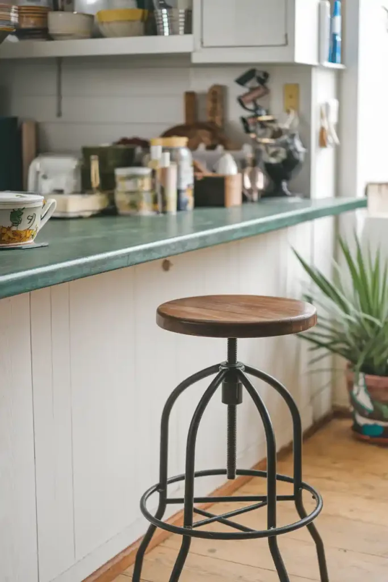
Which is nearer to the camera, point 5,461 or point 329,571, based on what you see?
point 5,461

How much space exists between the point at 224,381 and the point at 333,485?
49.6 inches

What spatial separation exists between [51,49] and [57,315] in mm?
1663

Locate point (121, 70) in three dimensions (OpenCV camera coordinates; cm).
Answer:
(-30, -92, 363)

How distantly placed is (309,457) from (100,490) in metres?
1.21

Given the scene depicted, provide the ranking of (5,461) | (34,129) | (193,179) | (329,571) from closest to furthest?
(5,461) → (329,571) → (193,179) → (34,129)

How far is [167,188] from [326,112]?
0.90 meters

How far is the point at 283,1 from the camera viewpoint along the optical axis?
3.02 meters

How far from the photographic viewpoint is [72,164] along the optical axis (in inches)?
116

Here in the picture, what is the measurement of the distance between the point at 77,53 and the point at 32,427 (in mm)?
1817

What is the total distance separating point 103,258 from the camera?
1907 mm

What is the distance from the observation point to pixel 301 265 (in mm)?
3320

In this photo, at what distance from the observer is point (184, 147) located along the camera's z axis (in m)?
2.99

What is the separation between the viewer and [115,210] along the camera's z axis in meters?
2.95

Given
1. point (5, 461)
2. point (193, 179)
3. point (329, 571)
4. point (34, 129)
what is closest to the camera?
point (5, 461)

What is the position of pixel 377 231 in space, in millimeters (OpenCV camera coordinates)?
(752, -245, 3570)

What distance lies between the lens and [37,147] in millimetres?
3838

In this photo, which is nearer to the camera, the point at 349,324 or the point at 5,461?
the point at 5,461

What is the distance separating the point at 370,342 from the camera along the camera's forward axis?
3279mm

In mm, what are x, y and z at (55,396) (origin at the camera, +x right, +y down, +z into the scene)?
(-336, 257, 2111)

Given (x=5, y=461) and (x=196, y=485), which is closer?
(x=5, y=461)

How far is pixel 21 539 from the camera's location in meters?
2.02

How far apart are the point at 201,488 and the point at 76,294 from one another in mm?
957
